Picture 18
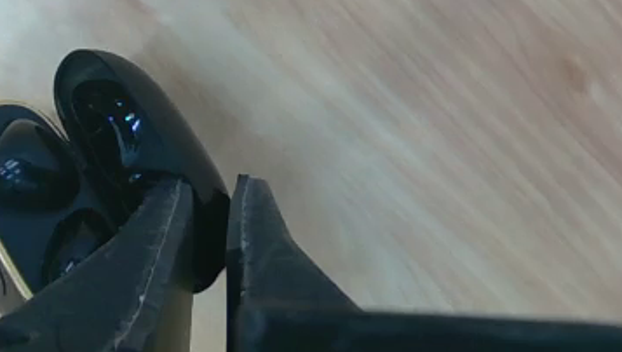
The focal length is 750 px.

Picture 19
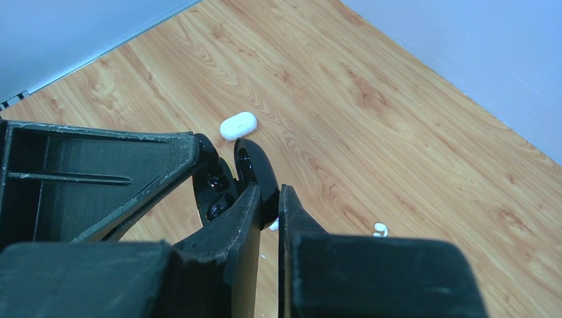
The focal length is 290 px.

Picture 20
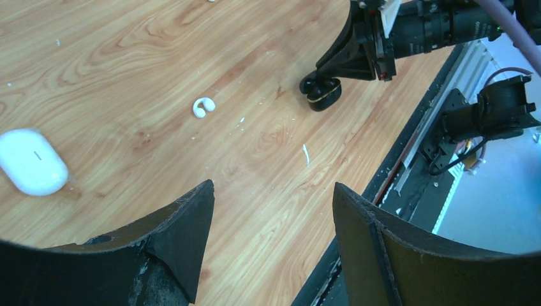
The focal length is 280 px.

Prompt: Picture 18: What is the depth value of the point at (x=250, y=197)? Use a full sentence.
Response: Seen from the camera, the point at (x=250, y=197) lies at a depth of 12.7 centimetres.

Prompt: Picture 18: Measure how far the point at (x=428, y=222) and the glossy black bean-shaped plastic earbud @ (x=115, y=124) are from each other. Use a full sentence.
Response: The distance separating the point at (x=428, y=222) and the glossy black bean-shaped plastic earbud @ (x=115, y=124) is roughly 8.8 centimetres.

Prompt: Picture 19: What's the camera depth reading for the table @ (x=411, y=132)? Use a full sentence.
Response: In camera coordinates, the table @ (x=411, y=132) has a depth of 52.1 centimetres.

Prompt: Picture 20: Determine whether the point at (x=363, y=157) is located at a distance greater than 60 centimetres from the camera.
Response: no

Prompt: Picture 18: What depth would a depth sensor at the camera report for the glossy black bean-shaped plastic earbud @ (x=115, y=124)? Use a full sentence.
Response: The glossy black bean-shaped plastic earbud @ (x=115, y=124) is at a depth of 14.1 centimetres.

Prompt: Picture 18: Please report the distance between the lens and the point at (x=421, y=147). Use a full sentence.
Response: The distance from the camera to the point at (x=421, y=147) is 18.8 centimetres.

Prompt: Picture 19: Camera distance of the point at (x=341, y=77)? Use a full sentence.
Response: The camera sees the point at (x=341, y=77) at a depth of 57.0 centimetres.

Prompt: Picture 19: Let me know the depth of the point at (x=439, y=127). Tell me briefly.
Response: The point at (x=439, y=127) is at a depth of 52.6 centimetres.

